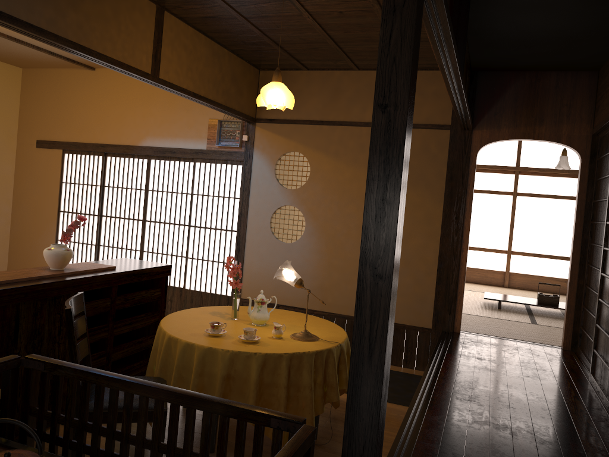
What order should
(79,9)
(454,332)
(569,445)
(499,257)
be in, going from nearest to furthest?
(569,445), (79,9), (454,332), (499,257)

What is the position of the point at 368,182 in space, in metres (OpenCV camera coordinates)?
(0.19, -0.09, 1.57)

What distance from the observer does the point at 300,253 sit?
5784 mm

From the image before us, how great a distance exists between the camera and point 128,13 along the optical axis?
12.6ft

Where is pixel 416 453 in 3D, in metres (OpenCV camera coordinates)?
(0.54, 1.16, 2.54)

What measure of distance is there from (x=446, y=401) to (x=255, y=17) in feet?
10.5

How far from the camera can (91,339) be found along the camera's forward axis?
3657 mm

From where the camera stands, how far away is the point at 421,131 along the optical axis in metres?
5.36

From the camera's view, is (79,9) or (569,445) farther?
(79,9)

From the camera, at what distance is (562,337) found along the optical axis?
4.96 metres

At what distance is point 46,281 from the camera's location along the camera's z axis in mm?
3242

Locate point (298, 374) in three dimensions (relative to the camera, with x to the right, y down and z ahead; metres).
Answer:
(-0.04, 0.97, 3.18)

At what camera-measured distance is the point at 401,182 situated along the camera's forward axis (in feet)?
5.05

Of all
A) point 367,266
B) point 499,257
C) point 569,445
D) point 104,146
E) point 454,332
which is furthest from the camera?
point 499,257

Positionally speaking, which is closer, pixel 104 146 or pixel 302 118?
pixel 302 118

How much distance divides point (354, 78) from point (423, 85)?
731 millimetres

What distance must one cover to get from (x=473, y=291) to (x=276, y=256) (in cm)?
378

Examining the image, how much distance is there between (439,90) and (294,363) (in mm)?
3336

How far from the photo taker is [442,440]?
8.92 feet

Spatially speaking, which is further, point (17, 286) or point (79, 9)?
point (79, 9)

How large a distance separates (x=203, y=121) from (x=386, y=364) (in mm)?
5078

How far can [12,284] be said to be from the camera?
3.08 meters

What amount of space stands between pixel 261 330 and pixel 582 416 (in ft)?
6.83
